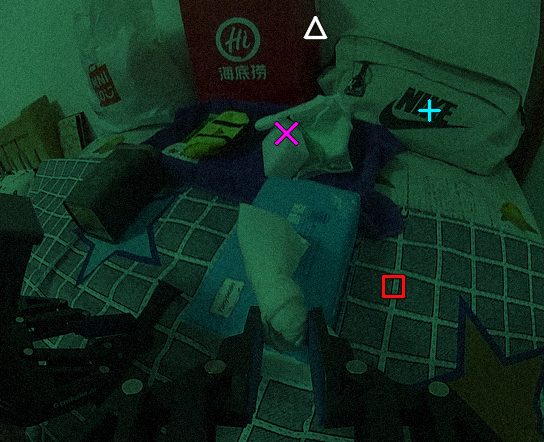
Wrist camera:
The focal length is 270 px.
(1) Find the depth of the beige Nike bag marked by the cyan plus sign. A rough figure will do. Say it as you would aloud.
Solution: thirty-three centimetres
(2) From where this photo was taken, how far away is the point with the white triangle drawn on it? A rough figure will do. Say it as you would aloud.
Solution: thirty-nine centimetres
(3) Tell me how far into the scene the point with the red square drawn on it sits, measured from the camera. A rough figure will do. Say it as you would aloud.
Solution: twenty-two centimetres
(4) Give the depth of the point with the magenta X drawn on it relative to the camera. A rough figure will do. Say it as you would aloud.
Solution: thirty-one centimetres
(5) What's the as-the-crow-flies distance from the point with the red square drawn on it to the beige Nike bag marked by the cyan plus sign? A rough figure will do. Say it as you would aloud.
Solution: twenty-eight centimetres
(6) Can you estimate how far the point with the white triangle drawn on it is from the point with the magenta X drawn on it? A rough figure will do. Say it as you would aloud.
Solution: twenty-six centimetres
